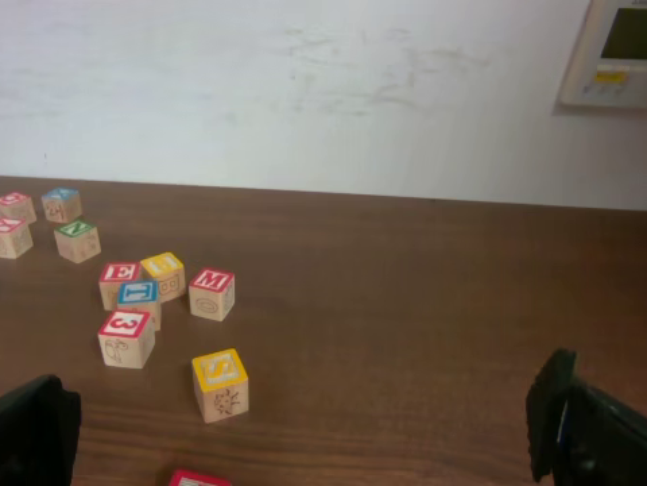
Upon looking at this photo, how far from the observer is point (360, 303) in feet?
1.342

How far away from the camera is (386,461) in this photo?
0.895 ft

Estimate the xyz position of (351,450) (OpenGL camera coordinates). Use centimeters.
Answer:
(1.7, -13.0, -27.6)

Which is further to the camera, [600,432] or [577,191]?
[577,191]

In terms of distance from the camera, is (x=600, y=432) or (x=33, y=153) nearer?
(x=600, y=432)

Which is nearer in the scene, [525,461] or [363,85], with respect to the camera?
[525,461]

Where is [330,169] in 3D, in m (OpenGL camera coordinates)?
(0.009, 0.102, -0.612)

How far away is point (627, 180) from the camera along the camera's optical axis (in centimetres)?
63.7

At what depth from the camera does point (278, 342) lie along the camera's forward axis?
354 millimetres

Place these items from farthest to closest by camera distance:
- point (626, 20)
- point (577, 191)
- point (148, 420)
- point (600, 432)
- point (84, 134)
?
point (577, 191)
point (84, 134)
point (626, 20)
point (148, 420)
point (600, 432)

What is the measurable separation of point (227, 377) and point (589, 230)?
0.518m

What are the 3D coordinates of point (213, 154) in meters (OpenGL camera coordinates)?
(-0.153, 0.122, -0.595)

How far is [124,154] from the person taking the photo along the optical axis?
588mm

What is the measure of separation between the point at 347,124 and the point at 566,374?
525 mm

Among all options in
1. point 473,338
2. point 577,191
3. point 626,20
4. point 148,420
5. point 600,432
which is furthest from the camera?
point 577,191

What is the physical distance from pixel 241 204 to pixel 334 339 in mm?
272

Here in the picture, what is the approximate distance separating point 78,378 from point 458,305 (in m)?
0.328

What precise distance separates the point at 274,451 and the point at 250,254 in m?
0.234

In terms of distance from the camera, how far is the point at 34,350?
317 mm

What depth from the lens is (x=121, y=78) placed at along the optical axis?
0.538m

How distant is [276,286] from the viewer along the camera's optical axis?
16.54 inches

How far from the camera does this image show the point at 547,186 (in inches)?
25.12

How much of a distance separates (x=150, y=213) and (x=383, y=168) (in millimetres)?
317
